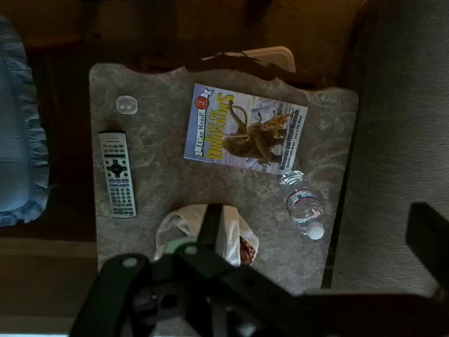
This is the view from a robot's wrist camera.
### A crop window starts centred on the image; to bring it closer to the grey remote control at (118,178), should it slide left or right?
left

### Sharing only one half of the picture, left or right, which half would mostly leave out the grey remote control at (118,178)?
right

